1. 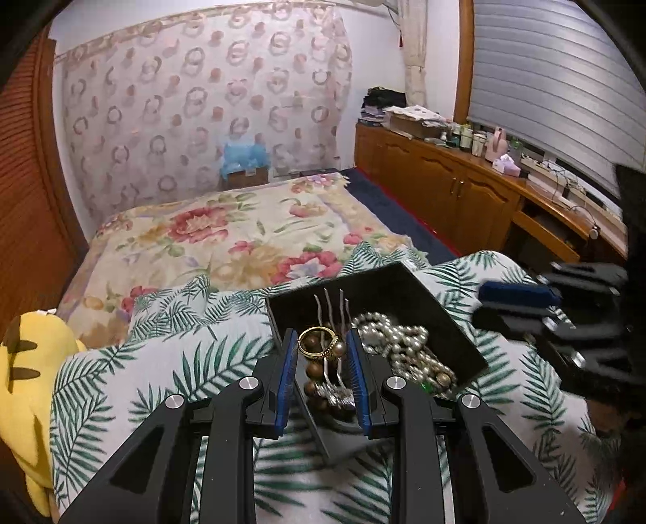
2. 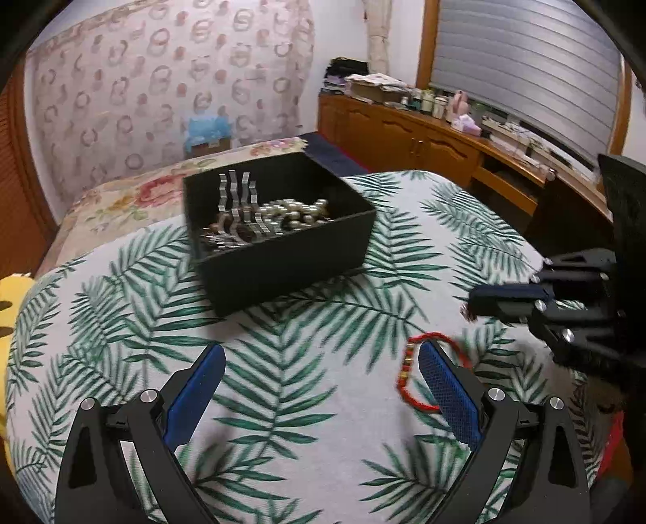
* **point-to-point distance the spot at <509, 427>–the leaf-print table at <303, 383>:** 11.4 centimetres
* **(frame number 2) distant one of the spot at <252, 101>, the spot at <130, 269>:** the spot at <252, 101>
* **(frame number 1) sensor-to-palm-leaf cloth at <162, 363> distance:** 18.8 centimetres
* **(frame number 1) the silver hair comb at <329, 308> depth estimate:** 20.9 centimetres
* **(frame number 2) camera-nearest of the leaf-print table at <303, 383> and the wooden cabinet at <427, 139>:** the leaf-print table
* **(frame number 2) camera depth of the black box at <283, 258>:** 15.2 centimetres
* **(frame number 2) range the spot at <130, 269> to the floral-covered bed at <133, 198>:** 94.7 centimetres
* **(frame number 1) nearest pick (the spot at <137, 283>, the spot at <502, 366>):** the spot at <502, 366>
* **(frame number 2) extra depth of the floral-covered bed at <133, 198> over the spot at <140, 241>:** 59.9 centimetres
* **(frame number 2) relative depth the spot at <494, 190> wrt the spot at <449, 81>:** -25.5 centimetres
